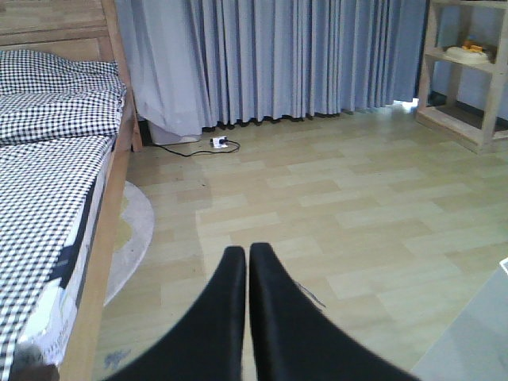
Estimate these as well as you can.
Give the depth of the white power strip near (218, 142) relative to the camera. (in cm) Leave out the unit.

261.0

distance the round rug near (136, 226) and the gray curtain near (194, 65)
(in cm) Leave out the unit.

124.8

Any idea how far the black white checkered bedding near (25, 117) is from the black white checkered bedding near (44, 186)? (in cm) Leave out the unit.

44.1

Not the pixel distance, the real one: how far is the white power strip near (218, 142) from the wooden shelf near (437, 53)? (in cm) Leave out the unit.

149.5

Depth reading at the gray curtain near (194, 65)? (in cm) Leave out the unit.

257.8

